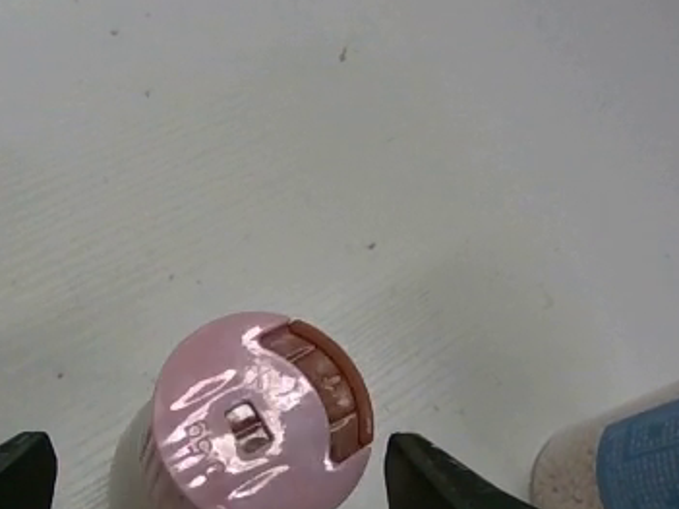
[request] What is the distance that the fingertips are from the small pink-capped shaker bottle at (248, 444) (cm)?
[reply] 0.8 cm
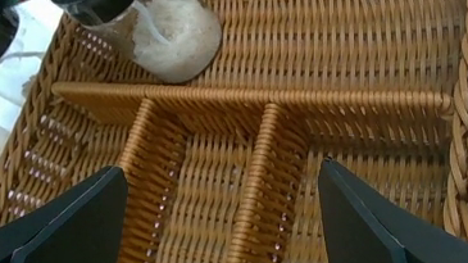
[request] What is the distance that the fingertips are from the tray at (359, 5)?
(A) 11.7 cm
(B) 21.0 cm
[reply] B
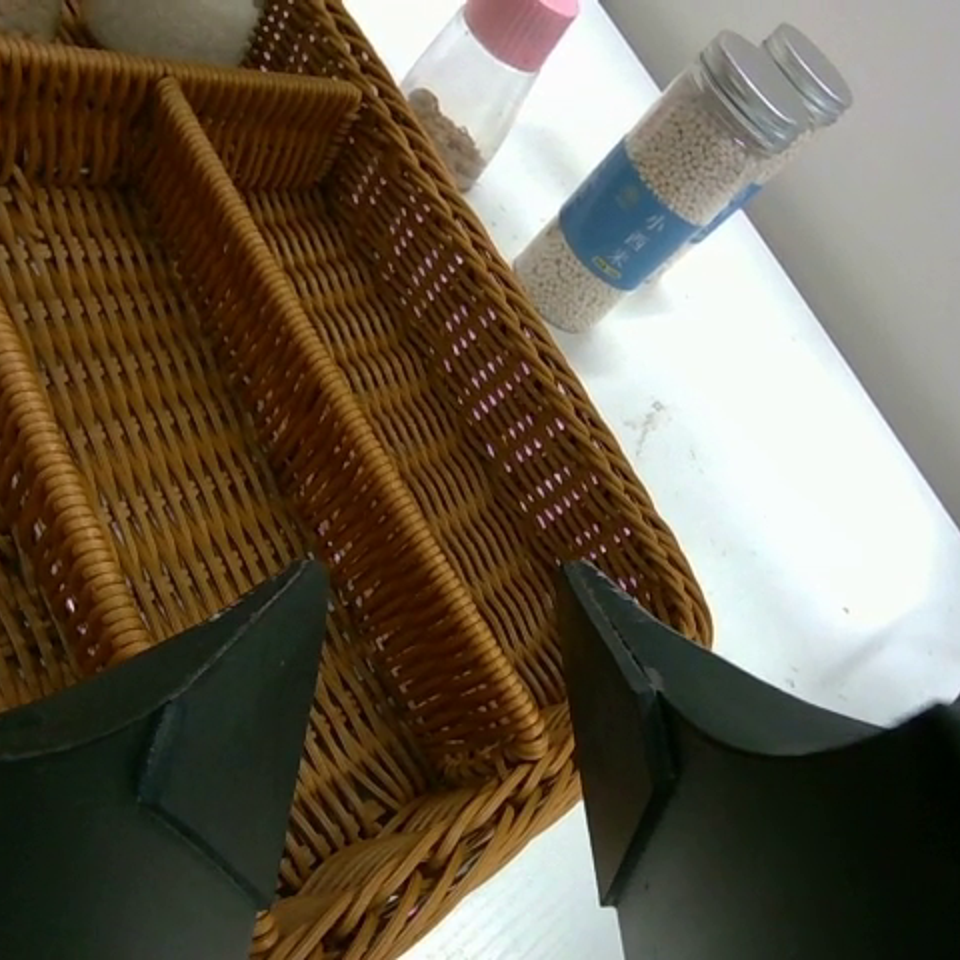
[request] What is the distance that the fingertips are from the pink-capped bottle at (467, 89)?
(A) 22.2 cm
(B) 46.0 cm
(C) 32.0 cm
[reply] C
